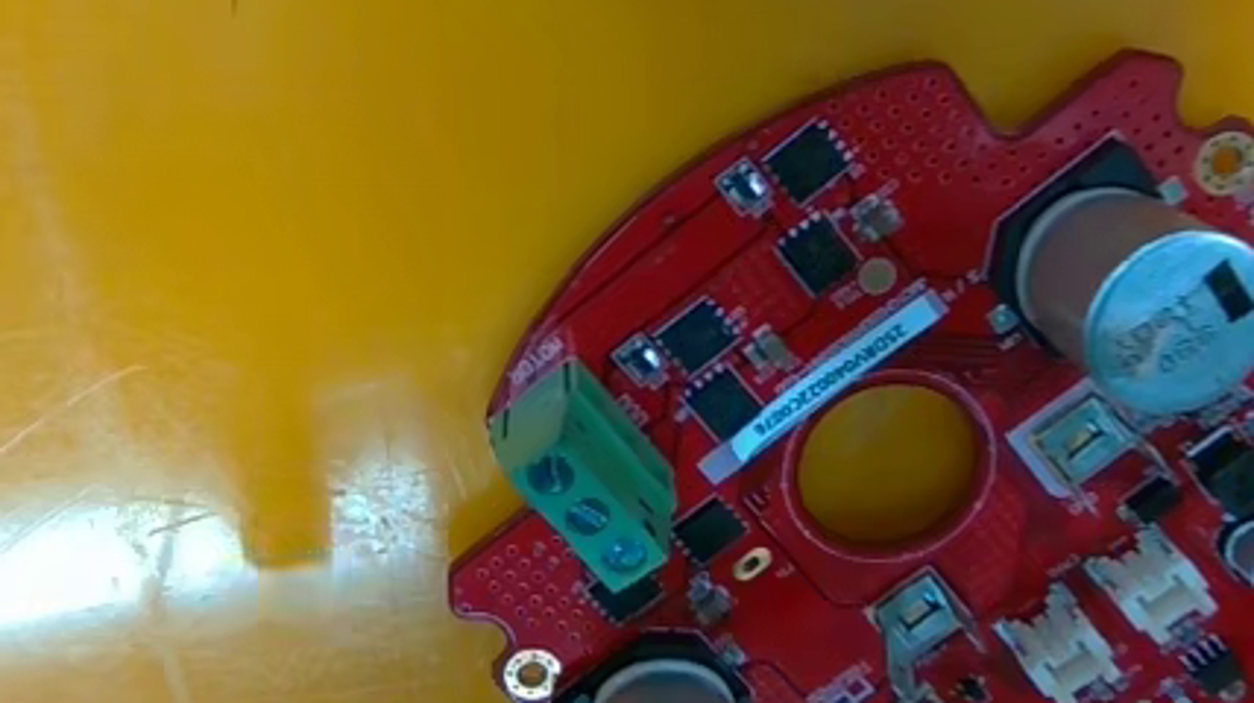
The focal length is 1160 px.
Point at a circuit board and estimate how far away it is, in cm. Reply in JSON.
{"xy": [1085, 619], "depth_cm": 11.6}
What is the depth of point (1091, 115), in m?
0.104
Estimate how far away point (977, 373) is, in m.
0.111
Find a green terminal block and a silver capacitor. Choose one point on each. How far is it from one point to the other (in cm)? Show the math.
Green terminal block: pixel (569, 452), depth: about 9.8 cm
Silver capacitor: pixel (1155, 309), depth: about 9.2 cm
Gap in the image plane: about 4.8 cm
Depth gap = 9.8 - 9.2 = 0.6 cm
Straight-line distance = sqrt(gap in the image plane^2 + depth gap^2) = sqrt(4.8^2 + 0.6^2) = 4.8 cm
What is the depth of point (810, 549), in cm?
11.7
